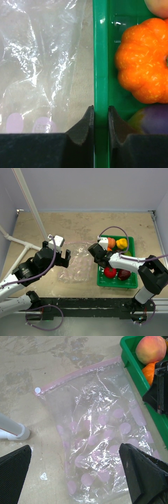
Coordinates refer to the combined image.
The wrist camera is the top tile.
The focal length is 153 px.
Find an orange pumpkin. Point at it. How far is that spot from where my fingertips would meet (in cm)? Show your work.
Where the fingertips would meet: pixel (101, 112), depth ≈ 14.8 cm
Orange pumpkin: pixel (157, 59), depth ≈ 12.8 cm
Ahead = object depth - fingertip depth = 12.8 - 14.8 = -2.0 cm
Right of the fingertips ≈ 4.7 cm
Down from the fingertips ≈ -4.8 cm
Straight-line distance = √(ahead² + right² + down²) = √((-2.0)² + 4.7² + (-4.8)²) = 7.0 cm
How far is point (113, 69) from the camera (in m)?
0.167
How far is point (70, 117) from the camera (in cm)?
19.1
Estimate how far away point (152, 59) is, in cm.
12.7
